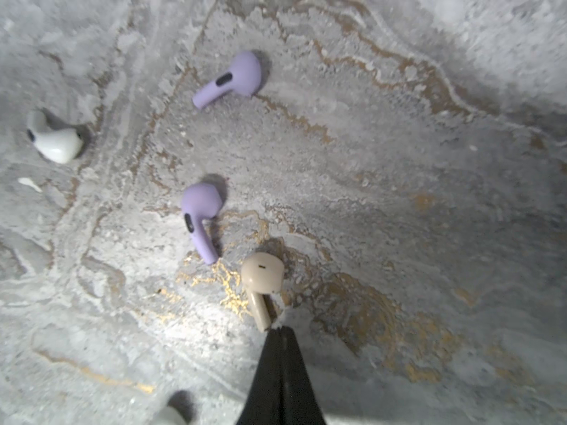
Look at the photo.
Query: Would pushing the white earbud at column 57, row 143 toward the gripper mean moving it rightward in the camera's view?
Result: yes
Query: Tallying items from right to left across the image, does the purple earbud at column 201, row 199 get tallied before the white earbud at column 57, row 143?
Result: yes
